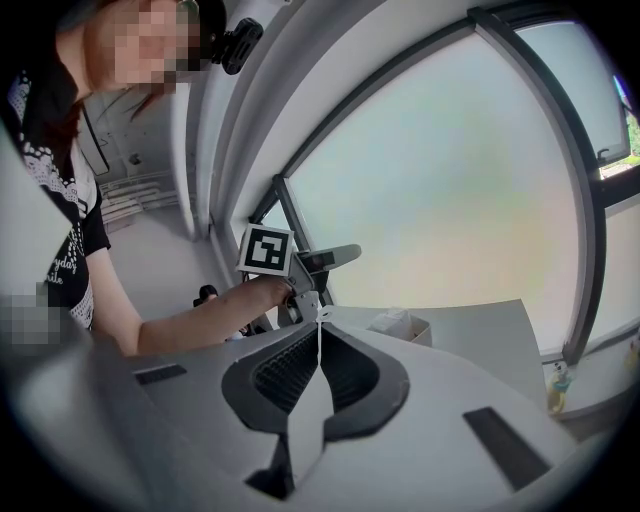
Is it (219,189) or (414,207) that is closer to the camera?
(414,207)

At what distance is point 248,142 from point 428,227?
3.948 feet

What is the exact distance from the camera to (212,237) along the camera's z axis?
196.8 cm

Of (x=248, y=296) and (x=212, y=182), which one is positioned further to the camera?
(x=212, y=182)

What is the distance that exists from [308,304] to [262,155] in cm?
98.1

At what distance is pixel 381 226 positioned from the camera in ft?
2.62

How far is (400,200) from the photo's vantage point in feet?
2.23

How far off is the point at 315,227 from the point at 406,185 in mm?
706

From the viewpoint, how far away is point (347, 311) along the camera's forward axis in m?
0.62

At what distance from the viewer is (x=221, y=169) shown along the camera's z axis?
1.05 m

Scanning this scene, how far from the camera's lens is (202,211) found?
1392 mm

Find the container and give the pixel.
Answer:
(418,332)

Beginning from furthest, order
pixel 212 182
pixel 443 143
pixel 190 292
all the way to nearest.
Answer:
1. pixel 190 292
2. pixel 212 182
3. pixel 443 143

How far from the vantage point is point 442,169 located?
49.6 cm

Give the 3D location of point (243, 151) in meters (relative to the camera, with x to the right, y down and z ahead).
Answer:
(-0.574, -0.753, 0.916)

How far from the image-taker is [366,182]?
77.4 centimetres

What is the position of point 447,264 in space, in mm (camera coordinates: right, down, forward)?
(606, 52, 603)

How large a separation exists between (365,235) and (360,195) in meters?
0.24
